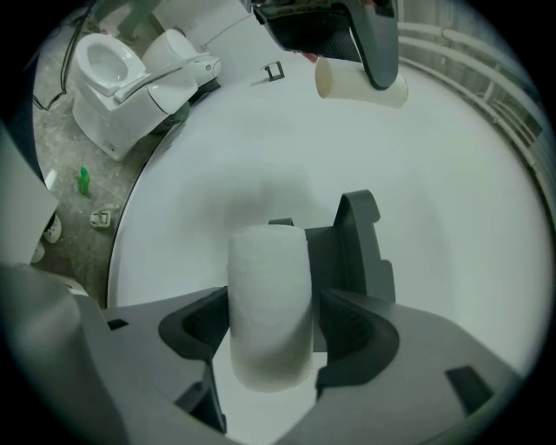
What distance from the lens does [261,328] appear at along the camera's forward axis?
0.07 metres

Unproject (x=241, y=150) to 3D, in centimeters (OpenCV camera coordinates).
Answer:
(-9.2, -17.8, 29.6)

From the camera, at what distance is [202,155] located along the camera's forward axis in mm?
333

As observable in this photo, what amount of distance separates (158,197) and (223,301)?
0.47 meters

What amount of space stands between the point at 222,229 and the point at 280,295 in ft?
0.68

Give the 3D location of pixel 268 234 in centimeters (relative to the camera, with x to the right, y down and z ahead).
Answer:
(-0.6, 0.7, 7.5)

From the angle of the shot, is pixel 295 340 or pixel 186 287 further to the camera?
pixel 186 287

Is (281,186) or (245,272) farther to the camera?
(281,186)

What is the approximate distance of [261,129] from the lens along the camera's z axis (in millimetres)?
310

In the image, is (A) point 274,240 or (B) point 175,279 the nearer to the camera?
(A) point 274,240

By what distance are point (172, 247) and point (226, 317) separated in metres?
0.30

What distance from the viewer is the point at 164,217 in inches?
11.99

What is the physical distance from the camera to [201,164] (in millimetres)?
320

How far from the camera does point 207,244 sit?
0.798 ft

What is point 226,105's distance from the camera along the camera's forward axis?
0.41 metres

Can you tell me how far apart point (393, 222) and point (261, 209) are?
0.22 metres

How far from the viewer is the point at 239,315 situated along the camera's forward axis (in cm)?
6.9

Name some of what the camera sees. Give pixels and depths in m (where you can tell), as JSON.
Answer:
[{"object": "white toilet", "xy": [112, 69]}, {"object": "new roll", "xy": [269, 304], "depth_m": 0.067}, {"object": "holder", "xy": [360, 252]}, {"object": "green bottle", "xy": [83, 180]}, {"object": "old roll", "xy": [360, 83]}]
